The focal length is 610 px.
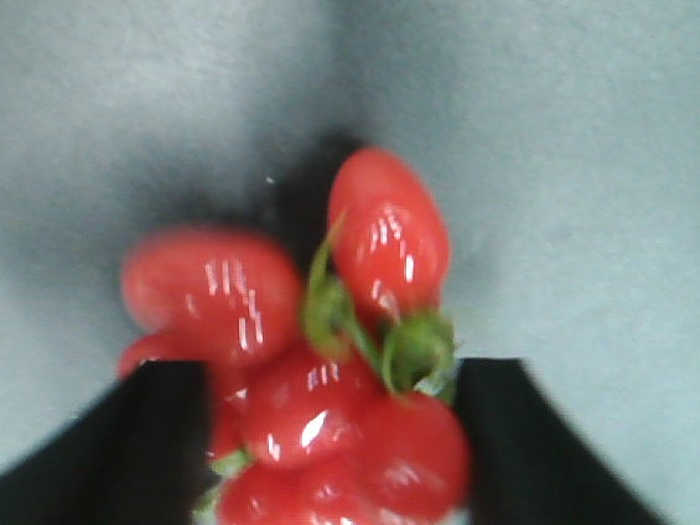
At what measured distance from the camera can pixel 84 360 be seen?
0.14 meters

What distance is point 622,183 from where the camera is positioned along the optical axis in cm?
12.9

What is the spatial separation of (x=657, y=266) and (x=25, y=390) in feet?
0.48

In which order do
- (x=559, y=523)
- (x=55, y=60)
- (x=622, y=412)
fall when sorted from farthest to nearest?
(x=622, y=412), (x=55, y=60), (x=559, y=523)

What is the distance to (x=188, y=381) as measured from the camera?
0.317 feet

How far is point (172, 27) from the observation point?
0.10m

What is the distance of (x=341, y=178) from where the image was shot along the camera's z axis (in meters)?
0.11

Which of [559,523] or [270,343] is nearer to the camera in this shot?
[559,523]

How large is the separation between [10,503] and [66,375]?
7.6 cm

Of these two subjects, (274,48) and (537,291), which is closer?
(274,48)

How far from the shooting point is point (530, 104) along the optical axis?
0.12 meters

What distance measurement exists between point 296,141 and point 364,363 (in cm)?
4.4

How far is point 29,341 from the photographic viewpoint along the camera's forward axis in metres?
0.13

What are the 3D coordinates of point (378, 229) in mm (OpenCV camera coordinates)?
(5, -6, 103)

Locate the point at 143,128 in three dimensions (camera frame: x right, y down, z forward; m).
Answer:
(-0.038, -0.025, 0.112)

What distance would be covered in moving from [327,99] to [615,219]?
6.8 centimetres

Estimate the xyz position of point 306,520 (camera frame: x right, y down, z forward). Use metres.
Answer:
(-0.008, 0.048, 0.115)

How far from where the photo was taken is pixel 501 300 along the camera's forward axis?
143 millimetres

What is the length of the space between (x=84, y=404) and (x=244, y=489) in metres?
0.05

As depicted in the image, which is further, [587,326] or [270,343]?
[587,326]

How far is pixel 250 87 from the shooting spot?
110 millimetres

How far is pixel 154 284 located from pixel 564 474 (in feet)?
0.23

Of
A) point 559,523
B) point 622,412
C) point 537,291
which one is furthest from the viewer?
point 622,412
